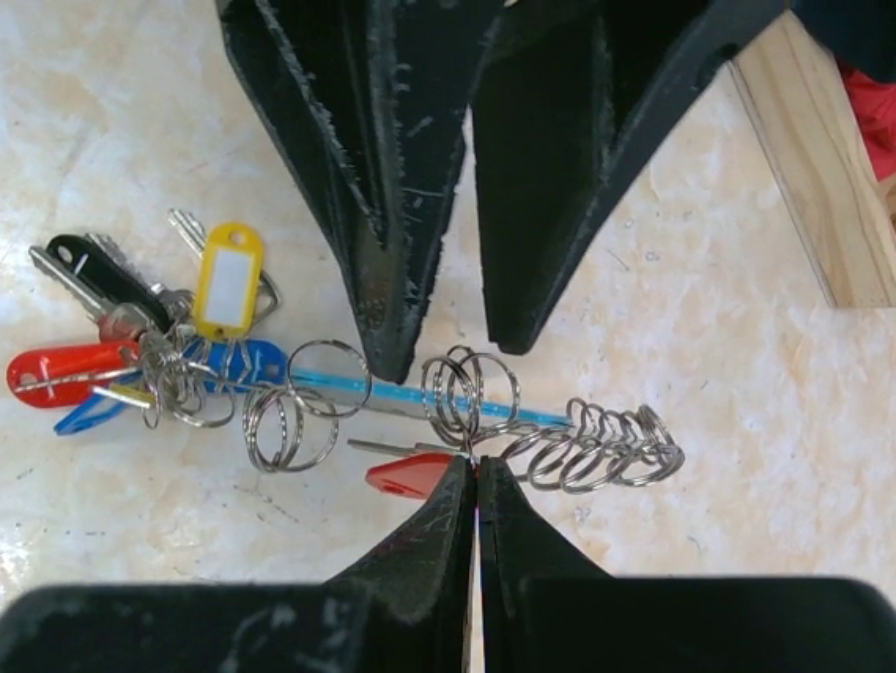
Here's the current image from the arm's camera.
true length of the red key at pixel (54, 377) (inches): 1.7
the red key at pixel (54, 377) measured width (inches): 0.8
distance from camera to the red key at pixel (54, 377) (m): 0.217
